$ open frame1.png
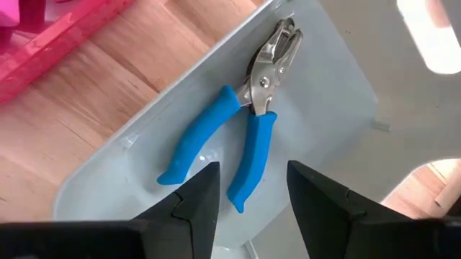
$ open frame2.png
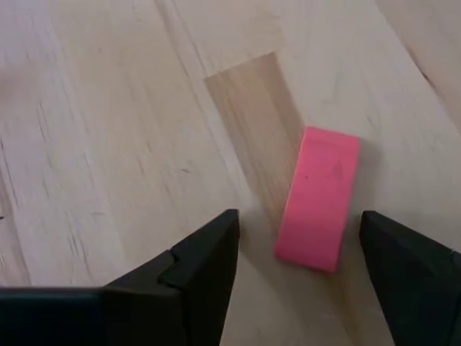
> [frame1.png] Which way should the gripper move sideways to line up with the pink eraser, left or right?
left
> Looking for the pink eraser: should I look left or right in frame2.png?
right
